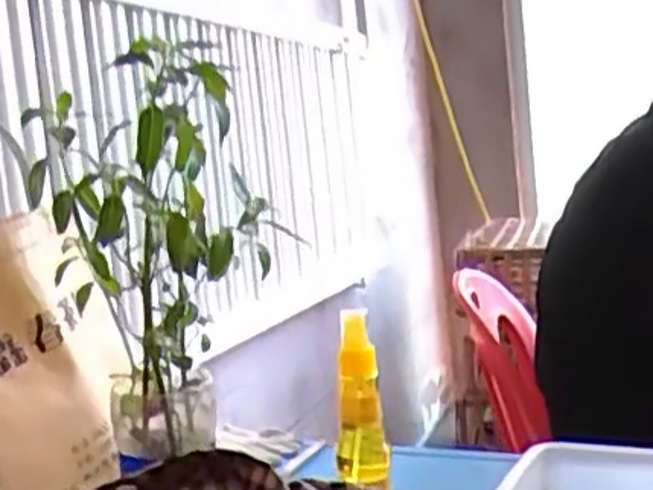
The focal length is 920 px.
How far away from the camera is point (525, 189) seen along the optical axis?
5.247ft

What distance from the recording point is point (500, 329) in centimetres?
126.0

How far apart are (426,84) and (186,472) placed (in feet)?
3.153

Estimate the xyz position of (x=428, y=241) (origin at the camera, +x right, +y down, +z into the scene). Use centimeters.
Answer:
(18.0, -0.7, 163.5)

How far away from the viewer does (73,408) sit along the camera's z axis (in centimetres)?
73.2

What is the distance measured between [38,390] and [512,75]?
68.6 centimetres

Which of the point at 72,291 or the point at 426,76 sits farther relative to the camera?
the point at 426,76

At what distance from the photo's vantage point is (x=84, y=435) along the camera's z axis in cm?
73.4

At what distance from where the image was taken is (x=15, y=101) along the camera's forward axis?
2.900ft

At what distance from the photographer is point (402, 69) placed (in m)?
1.423

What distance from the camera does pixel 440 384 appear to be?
208.5 cm

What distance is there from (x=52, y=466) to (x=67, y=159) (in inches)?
10.26

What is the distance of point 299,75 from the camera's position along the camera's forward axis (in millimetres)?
1354

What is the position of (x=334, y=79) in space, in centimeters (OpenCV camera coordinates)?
(1.1, -24.9, 139.0)

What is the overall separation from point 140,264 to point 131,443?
13.4 cm

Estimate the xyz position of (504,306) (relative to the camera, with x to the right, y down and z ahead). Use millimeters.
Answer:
(226, 78, 1177)

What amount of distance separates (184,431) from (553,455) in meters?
0.317

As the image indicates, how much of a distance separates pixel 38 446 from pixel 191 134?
0.918 ft

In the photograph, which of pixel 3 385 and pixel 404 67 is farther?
pixel 404 67

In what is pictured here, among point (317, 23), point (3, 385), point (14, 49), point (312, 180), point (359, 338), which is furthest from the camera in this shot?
point (312, 180)

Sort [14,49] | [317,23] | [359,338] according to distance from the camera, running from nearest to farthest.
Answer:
[359,338] < [14,49] < [317,23]

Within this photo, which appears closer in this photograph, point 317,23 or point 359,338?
point 359,338

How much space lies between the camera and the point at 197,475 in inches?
22.31
